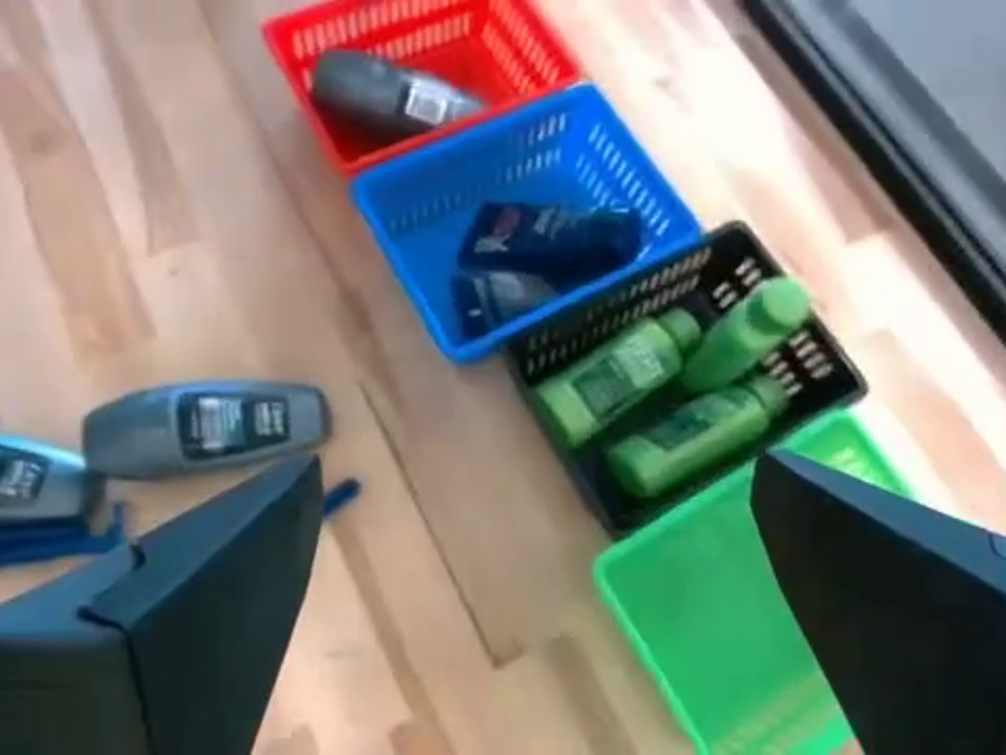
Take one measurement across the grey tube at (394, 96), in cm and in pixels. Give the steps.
True size ≈ 3.9 cm
Opposite edges: (381, 134), (404, 69)
Size in pixels = sqrt((404 - 381)^2 + (134 - 69)^2) = 69 px
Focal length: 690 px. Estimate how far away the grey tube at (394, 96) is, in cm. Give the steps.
Depth = focal length * true size / size in pixels = 690 * 3.9 / 69 = 39.0 cm
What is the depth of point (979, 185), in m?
0.445
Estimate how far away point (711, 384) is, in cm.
36.3
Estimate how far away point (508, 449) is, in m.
0.370
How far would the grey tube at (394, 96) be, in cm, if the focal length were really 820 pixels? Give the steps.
Depth = focal length * true size / size in pixels = 820 * 3.9 / 69 = 46.3 cm
